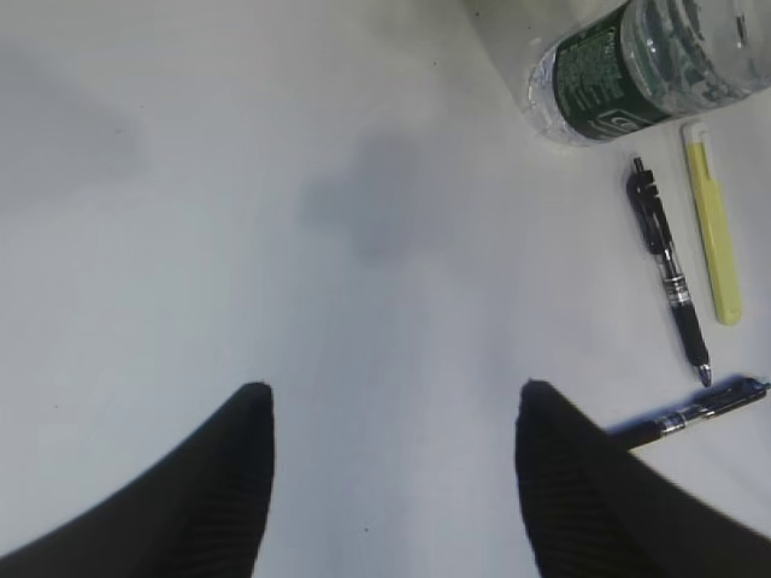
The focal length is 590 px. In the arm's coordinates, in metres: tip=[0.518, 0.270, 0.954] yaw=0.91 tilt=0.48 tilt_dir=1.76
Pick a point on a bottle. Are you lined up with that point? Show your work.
Bottle: at (625, 71)
Where the gripper would land: (273, 330)
Gap right in the picture ~ 0.138 m
Gap up in the picture ~ 0.115 m
Picture right, in the arm's axes = (cos(yaw), sin(yaw)) = (cos(0.91), sin(0.91)) = (0.614, 0.790)
Picture up, in the arm's axes = (-sin(yaw), cos(yaw)) = (-0.790, 0.614)
Move = gap right * picture right + gap up * picture up = 0.138 * (0.614, 0.790) + 0.115 * (-0.790, 0.614) = (-0.006, 0.180) m
Goal = tip + move = (0.518, 0.270) + (-0.006, 0.180) = (0.512, 0.450) m
Distance to move = sqrt((-0.006)**2 + 0.180**2) = 0.180 m
Lined up (within 0.02 m)? 0.180 >= 0.02, so no
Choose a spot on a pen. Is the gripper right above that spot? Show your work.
Pen: at (669, 283)
Where the gripper would land: (273, 330)
Gap right in the picture ~ 0.234 m
Gap up in the picture ~ 0.022 m
Picture right, in the arm's axes = (cos(yaw), sin(yaw)) = (cos(0.91), sin(0.91)) = (0.614, 0.790)
Picture up, in the arm's axes = (-sin(yaw), cos(yaw)) = (-0.790, 0.614)
Move = gap right * picture right + gap up * picture up = 0.234 * (0.614, 0.790) + 0.022 * (-0.790, 0.614) = (0.126, 0.198) m
Goal = tip + move = (0.518, 0.270) + (0.126, 0.198) = (0.644, 0.468) m
Distance to move = sqrt(0.126**2 + 0.198**2) = 0.235 m
Lined up (within 0.02 m)? 0.235 >= 0.02, so no
